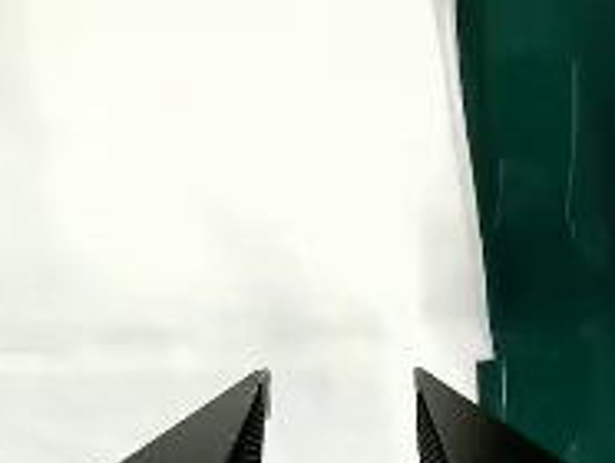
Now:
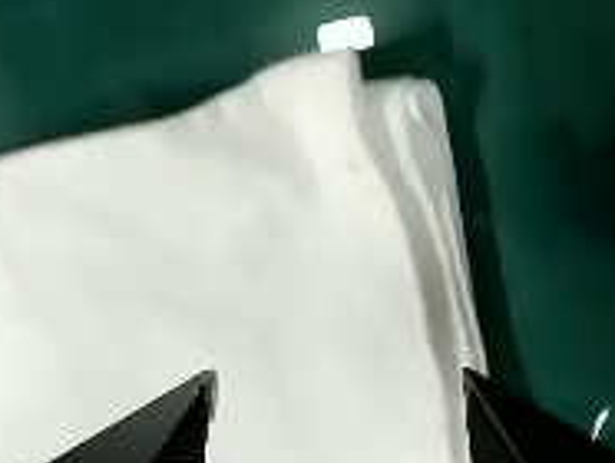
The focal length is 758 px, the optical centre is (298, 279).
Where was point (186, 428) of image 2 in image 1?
on the gripper
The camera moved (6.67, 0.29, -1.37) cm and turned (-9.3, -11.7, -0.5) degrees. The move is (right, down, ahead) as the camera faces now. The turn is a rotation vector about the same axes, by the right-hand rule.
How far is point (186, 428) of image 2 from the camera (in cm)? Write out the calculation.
In image 1: it moves with the camera, so can't triangulate
Depth ~ 14.3 cm
